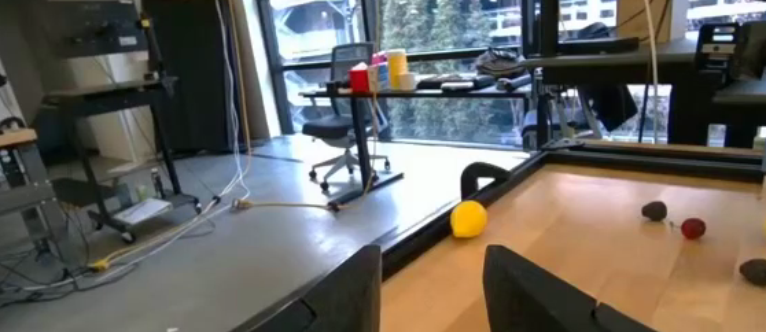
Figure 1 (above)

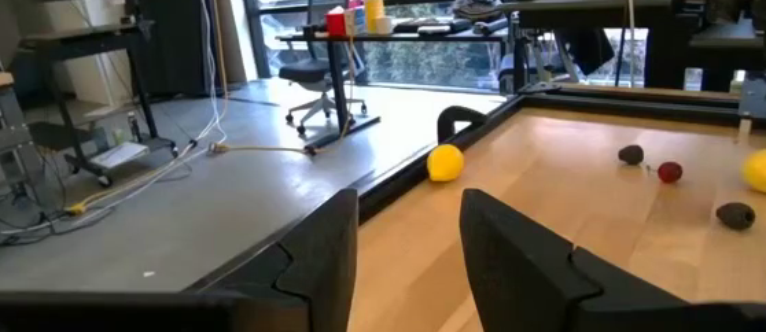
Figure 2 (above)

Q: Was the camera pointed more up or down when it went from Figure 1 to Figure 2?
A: Down.
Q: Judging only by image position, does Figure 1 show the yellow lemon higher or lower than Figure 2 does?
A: Lower.
